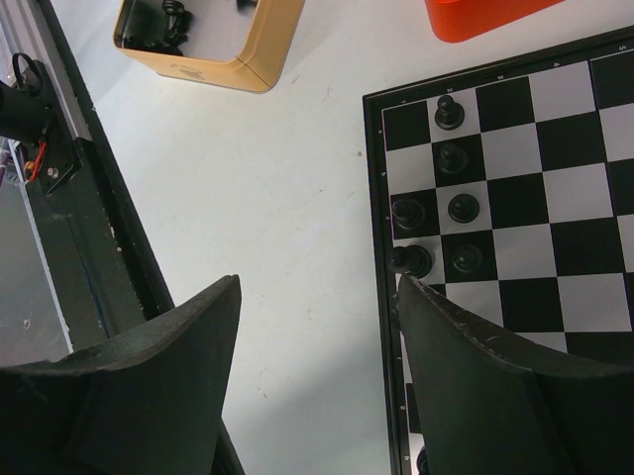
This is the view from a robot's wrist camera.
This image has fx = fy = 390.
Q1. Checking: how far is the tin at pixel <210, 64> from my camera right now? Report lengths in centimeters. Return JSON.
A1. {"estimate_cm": 34.6}

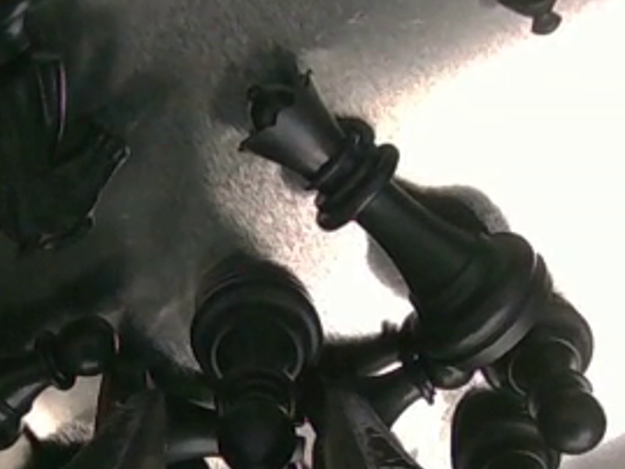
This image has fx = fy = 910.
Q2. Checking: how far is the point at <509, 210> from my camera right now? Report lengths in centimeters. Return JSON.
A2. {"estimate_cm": 16.5}

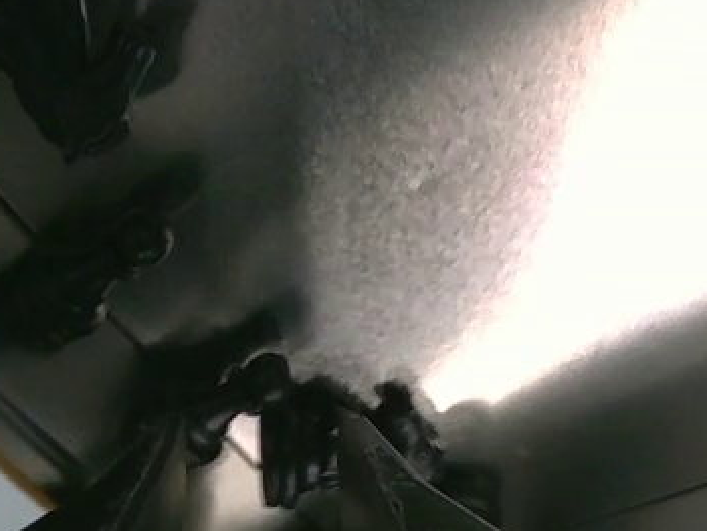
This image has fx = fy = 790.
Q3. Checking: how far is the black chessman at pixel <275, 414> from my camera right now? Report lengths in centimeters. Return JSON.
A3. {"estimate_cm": 16.9}

